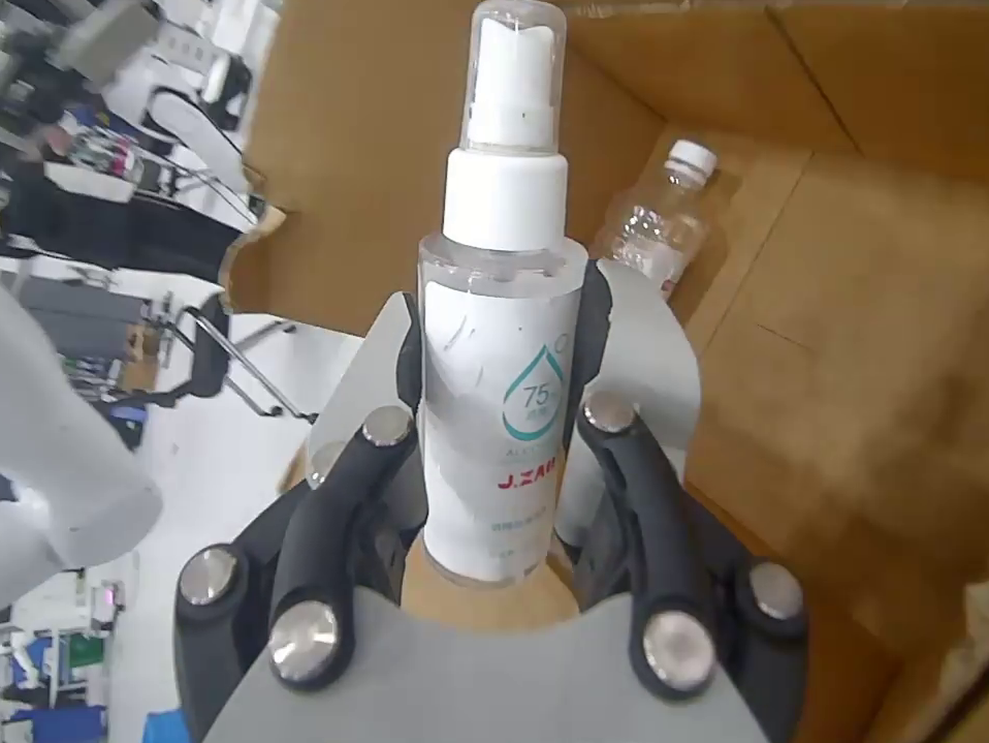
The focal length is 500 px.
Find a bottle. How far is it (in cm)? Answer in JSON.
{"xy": [502, 277], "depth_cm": 10.5}
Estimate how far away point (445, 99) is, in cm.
28.3
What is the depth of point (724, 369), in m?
0.318
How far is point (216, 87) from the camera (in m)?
3.898
